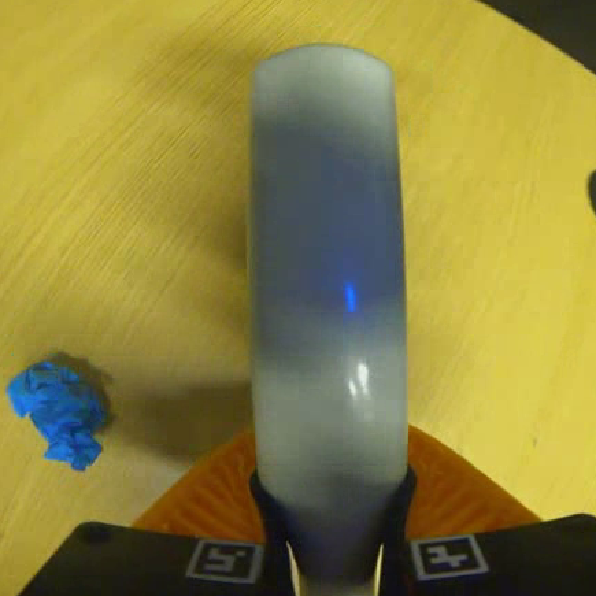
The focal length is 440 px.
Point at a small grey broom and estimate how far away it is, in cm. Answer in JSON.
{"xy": [324, 277], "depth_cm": 9.5}
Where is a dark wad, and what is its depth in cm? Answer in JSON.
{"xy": [59, 411], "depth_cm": 13.8}
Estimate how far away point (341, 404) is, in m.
0.09
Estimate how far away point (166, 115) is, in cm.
21.3
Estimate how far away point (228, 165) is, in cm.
21.1
